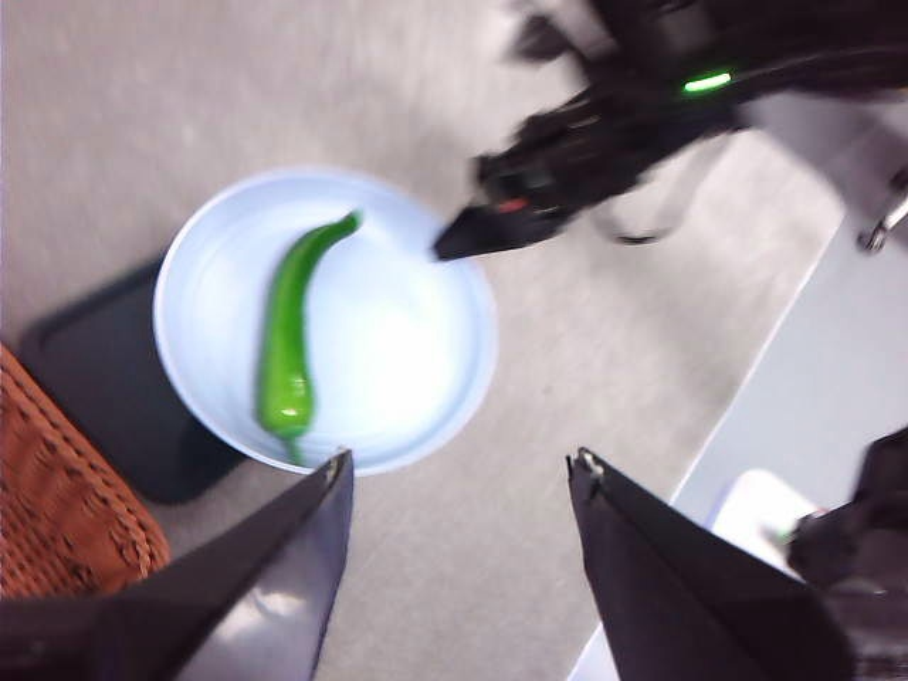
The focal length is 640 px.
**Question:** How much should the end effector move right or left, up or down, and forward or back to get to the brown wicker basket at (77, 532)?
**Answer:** 8.4 in left, then 6.0 in down, then 7.2 in forward

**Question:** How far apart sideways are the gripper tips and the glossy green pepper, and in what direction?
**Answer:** 4.4 in left

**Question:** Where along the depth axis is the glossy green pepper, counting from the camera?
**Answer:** 15.9 in

